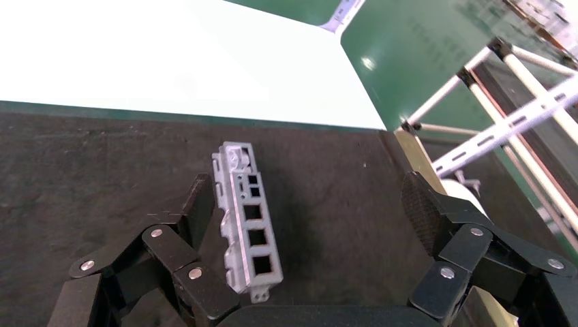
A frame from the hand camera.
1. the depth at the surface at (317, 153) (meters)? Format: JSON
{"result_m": 0.366}
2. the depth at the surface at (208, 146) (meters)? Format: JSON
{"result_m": 0.306}
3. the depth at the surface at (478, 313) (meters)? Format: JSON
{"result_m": 0.353}
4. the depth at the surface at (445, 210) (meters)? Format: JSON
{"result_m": 0.120}
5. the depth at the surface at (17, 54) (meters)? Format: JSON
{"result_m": 0.272}
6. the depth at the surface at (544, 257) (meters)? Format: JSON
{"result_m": 0.095}
